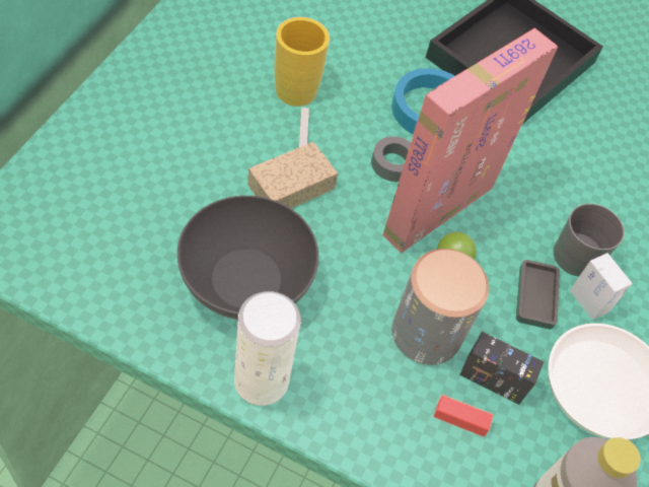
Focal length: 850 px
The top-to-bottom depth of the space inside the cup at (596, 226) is 2.0 inches.
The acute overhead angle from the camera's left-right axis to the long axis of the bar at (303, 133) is 88°.
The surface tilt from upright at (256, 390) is 0°.
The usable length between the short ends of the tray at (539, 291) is 2.7 inches.
